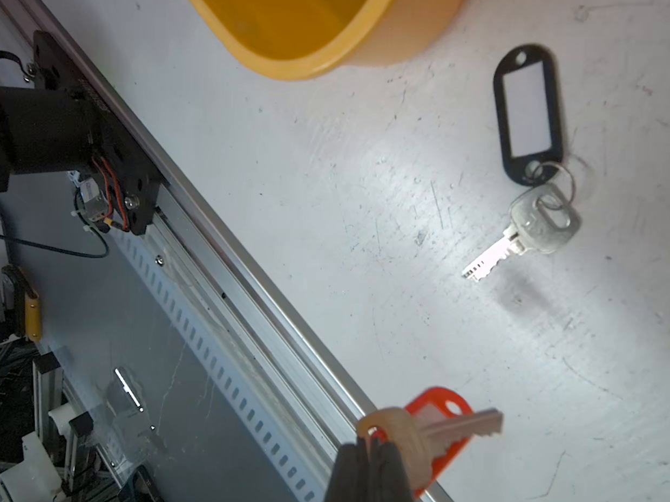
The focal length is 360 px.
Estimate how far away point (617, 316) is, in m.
0.143
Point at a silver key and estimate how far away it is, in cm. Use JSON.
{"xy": [542, 217], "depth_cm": 14.8}
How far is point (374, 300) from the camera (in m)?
0.208
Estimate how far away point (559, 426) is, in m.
0.167
